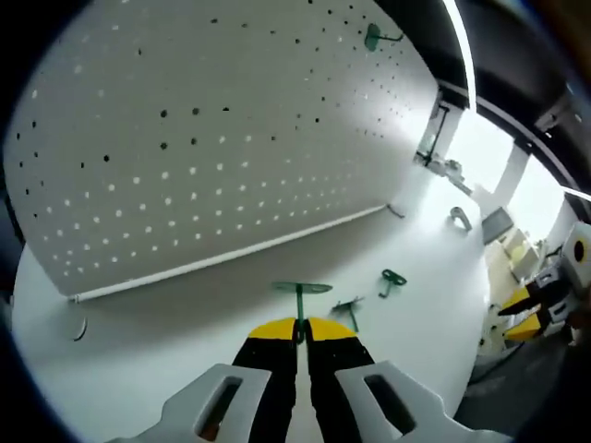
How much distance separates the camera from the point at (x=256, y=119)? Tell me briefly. The point at (x=256, y=119) sits 154 mm from the camera.
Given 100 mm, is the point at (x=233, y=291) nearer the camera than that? No
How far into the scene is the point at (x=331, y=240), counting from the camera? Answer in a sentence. The z-distance from the camera to the point at (x=331, y=240) is 326 mm.
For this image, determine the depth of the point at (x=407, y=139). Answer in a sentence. The distance between the lens and the point at (x=407, y=139) is 353 mm.
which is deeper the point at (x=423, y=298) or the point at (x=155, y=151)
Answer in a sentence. Between the point at (x=423, y=298) and the point at (x=155, y=151), the one lying at greater depth is the point at (x=423, y=298).
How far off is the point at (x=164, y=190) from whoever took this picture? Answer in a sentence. In camera coordinates, the point at (x=164, y=190) has a depth of 140 mm.
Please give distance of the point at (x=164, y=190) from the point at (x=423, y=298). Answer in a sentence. The point at (x=164, y=190) and the point at (x=423, y=298) sit about 375 mm from each other.
